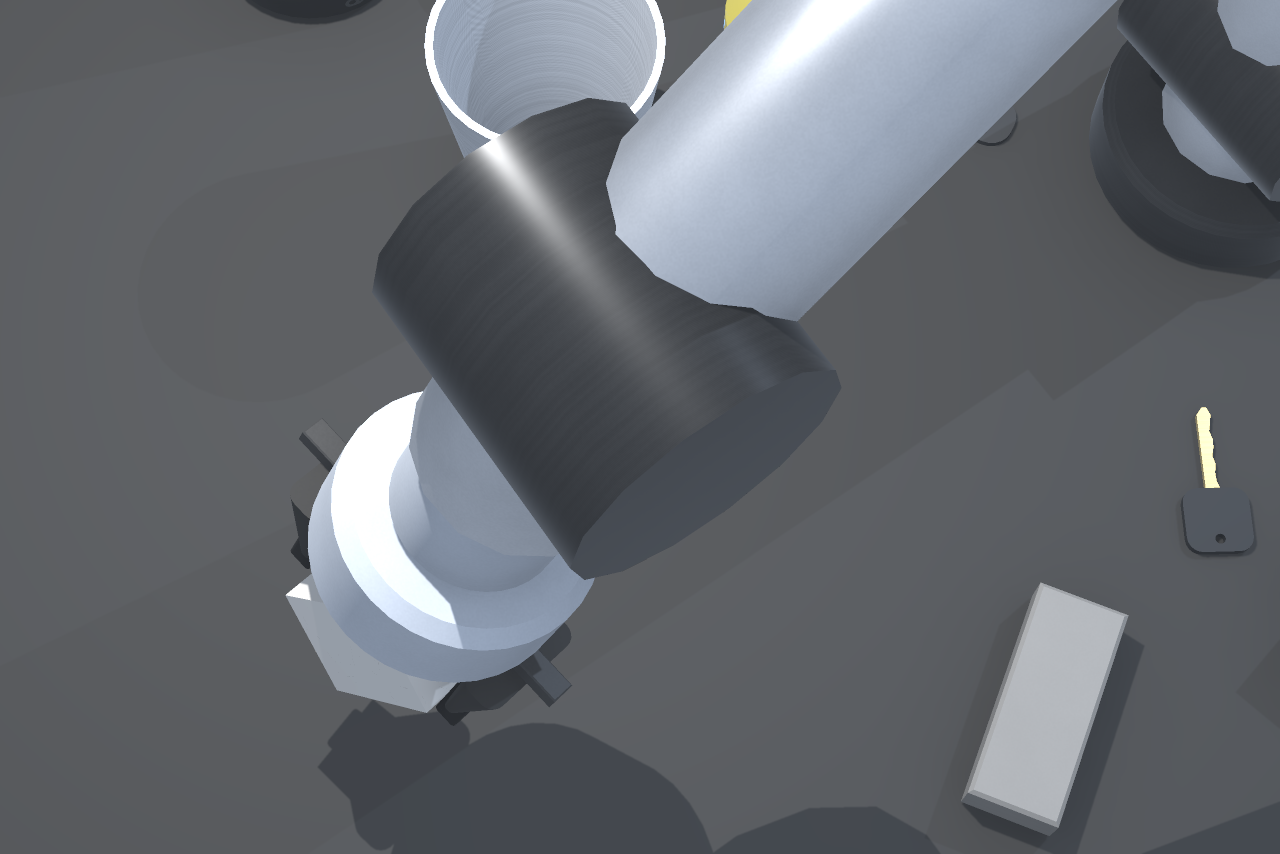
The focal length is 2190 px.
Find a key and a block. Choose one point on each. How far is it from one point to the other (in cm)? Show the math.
Key: pixel (1214, 506), depth ≈ 84.5 cm
Block: pixel (1045, 709), depth ≈ 80.0 cm
Offset across the image ≈ 10.3 cm
Depth offset = 84.5 - 80.0 = 4.5 cm
Distance = sqrt(offset across the image^2 + depth offset^2) = sqrt(10.3^2 + 4.5^2) = 11.2 cm
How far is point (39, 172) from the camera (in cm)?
89.6
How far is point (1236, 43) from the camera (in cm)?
78.3
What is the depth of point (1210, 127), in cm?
81.8
